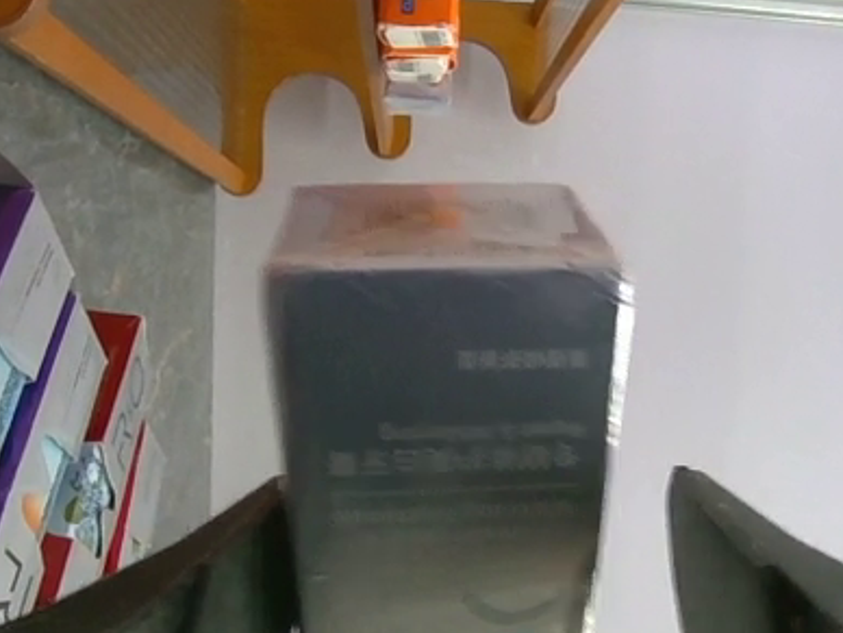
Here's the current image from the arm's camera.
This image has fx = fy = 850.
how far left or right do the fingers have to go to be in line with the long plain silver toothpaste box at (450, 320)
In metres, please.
0.003 m left.
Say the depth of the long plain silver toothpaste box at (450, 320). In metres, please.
0.098 m.
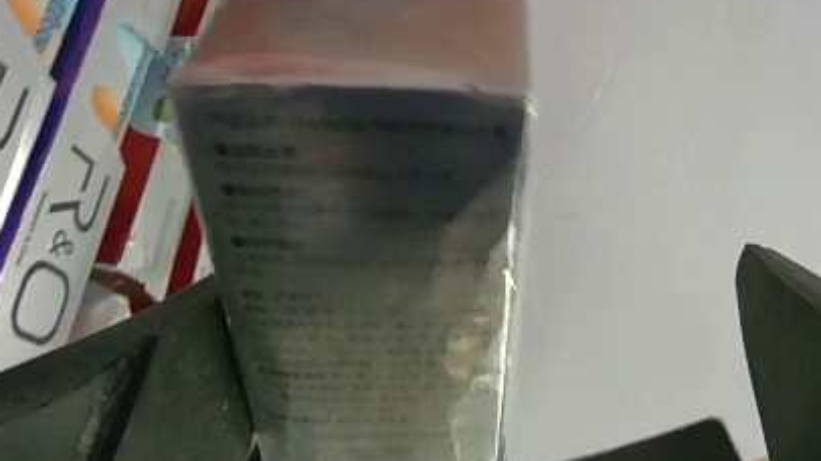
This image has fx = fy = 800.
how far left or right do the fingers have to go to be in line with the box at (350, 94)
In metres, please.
0.018 m left.
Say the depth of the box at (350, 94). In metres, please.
0.091 m.
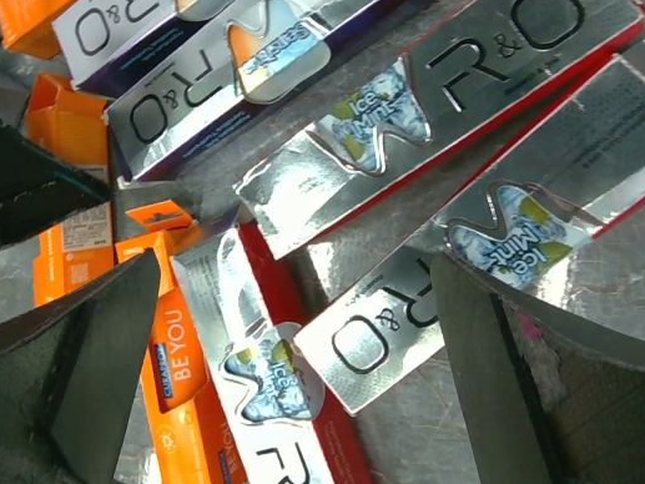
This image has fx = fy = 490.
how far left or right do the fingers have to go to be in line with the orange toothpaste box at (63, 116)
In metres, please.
0.146 m left.
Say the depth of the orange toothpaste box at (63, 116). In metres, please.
0.304 m.
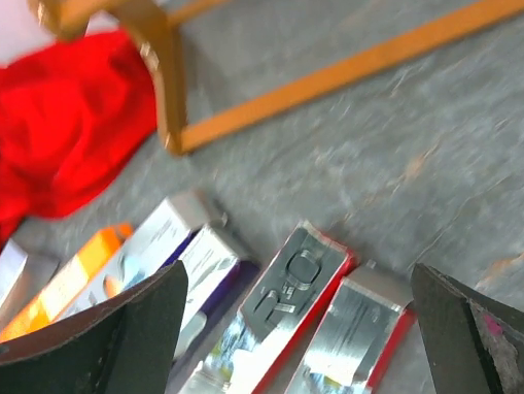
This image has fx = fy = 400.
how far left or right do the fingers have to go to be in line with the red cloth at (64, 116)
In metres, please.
0.264 m left.
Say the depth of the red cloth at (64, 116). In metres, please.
0.446 m.
